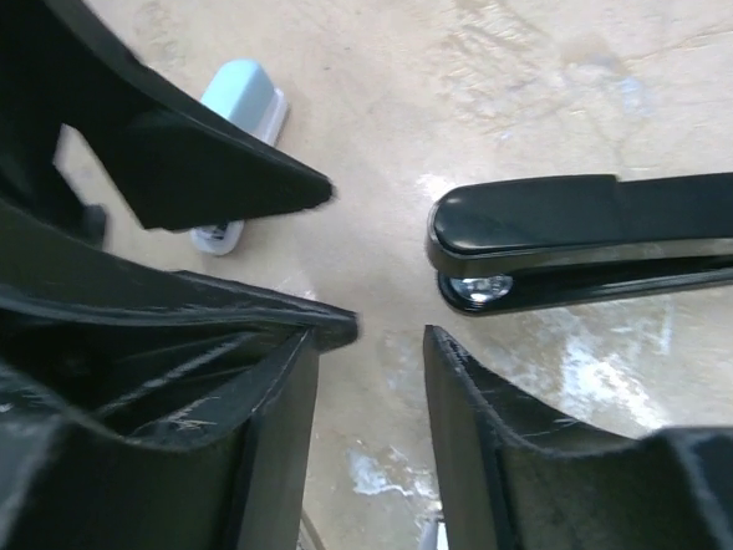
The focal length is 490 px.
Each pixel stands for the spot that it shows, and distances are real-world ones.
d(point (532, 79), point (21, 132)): 22 cm
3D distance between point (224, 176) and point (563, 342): 15 cm
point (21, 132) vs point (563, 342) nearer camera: point (21, 132)
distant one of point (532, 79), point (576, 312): point (532, 79)
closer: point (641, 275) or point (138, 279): point (138, 279)
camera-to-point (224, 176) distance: 18 cm
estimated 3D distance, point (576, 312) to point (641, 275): 3 cm
